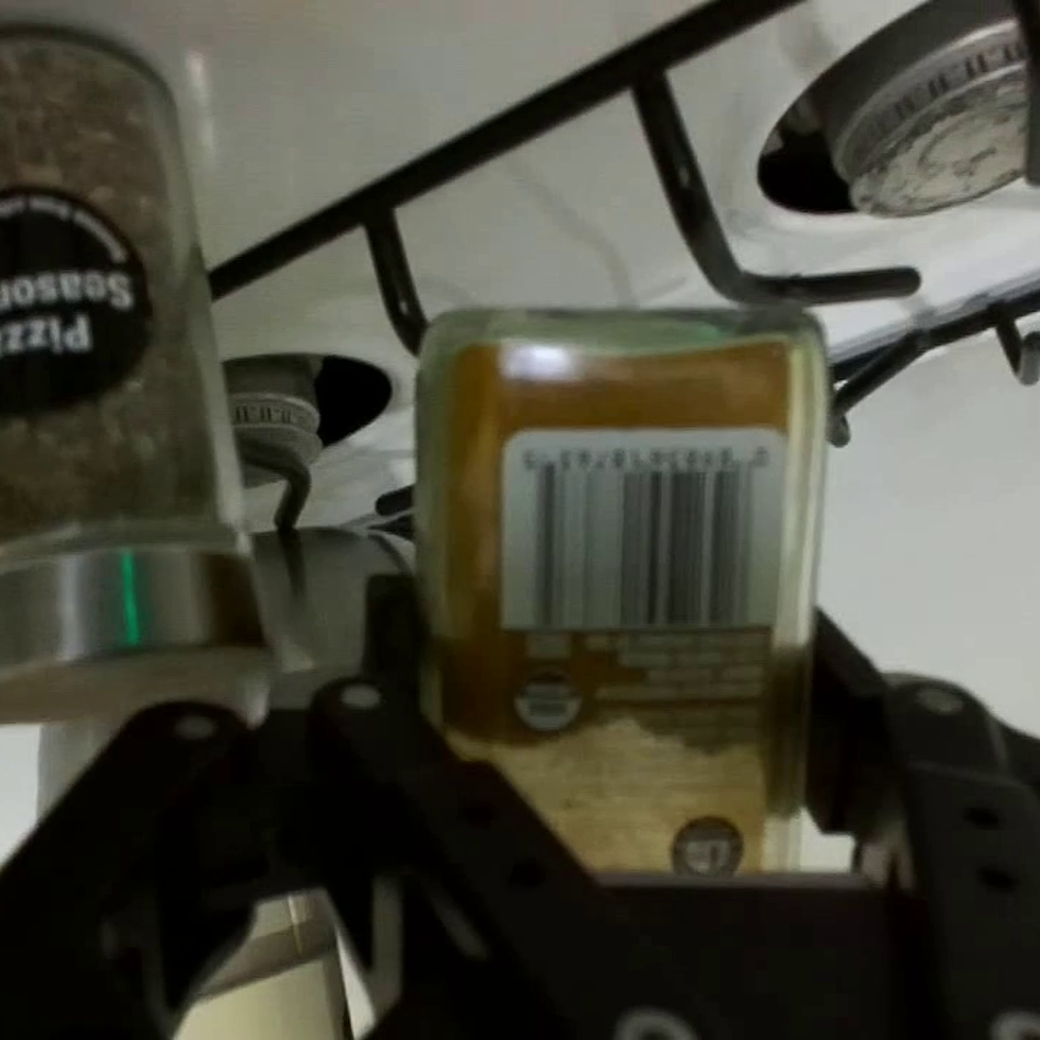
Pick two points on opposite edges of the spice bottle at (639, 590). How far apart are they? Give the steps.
Physical size ~ 5.1 cm
Opposite edges: (419, 588), (815, 593)
Apparent size = sqrt((815 - 419)**2 + (593 - 588)**2) = 396 px
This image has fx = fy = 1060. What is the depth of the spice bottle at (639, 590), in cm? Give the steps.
Depth = focal length * physical size / apparent size = 1060 * 5.1 / 396 = 13.7 cm
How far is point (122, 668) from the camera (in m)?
0.124
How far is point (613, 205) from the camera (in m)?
0.252
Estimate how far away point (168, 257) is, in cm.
14.4
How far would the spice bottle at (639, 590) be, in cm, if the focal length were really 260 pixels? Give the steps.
Depth = focal length * physical size / apparent size = 260 * 5.1 / 396 = 3.3 cm
